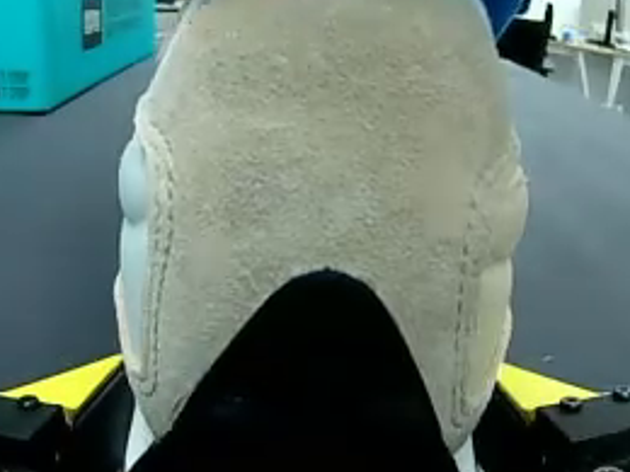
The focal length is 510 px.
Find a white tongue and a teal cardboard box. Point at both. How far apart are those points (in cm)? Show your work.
White tongue: pixel (325, 122), depth ≈ 6.3 cm
Teal cardboard box: pixel (3, 32), depth ≈ 36.7 cm
Gap across the image ≈ 27.8 cm
Depth gap = 36.7 − 6.3 = 30.4 cm
Total distance = √(gap across the image² + depth gap²) = √(27.8² + 30.4²) = 41.2 cm
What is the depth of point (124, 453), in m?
0.08
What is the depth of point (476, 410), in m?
0.07
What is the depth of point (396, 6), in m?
0.06
